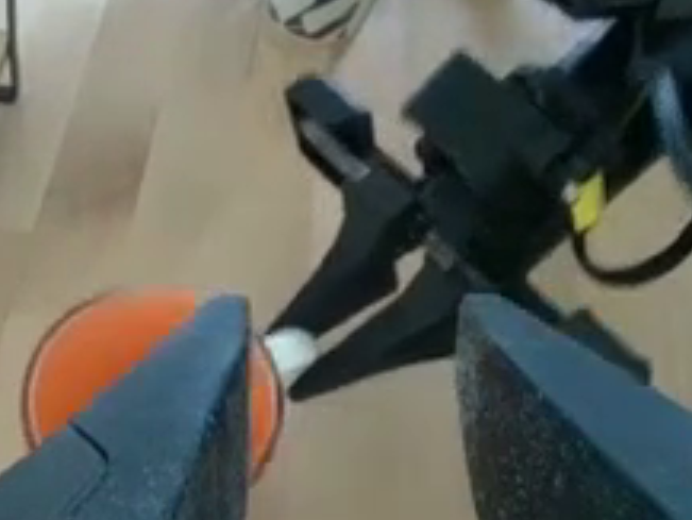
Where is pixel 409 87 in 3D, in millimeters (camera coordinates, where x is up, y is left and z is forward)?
(106, -37, 628)

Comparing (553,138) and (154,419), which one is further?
(553,138)

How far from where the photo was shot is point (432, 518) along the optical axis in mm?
469

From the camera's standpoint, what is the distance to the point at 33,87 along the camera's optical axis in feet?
1.861

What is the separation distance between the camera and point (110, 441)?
0.072 m

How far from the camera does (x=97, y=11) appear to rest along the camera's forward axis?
61.5 cm

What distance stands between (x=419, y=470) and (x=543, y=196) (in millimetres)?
166

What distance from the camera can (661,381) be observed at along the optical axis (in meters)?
0.539

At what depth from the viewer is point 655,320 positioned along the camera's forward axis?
1.843ft

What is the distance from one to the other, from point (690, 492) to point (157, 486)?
3.4 cm

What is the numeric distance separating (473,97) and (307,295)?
0.100m

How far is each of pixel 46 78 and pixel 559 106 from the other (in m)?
0.323

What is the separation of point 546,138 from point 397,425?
187 mm

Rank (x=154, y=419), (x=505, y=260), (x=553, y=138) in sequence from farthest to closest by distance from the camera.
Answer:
(x=505, y=260), (x=553, y=138), (x=154, y=419)

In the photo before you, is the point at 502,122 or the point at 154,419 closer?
the point at 154,419

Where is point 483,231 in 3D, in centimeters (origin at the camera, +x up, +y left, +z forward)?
(1.1, -4.9, 38.1)

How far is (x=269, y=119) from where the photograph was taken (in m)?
0.590

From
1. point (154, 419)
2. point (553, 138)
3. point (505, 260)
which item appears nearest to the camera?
point (154, 419)

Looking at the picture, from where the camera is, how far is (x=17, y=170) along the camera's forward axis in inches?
20.94

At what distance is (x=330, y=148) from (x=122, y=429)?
35.3cm

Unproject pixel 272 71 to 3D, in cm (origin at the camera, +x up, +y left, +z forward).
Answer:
(11.4, 4.5, 61.4)

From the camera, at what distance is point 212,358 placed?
8.8 centimetres

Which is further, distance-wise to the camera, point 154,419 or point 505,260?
point 505,260
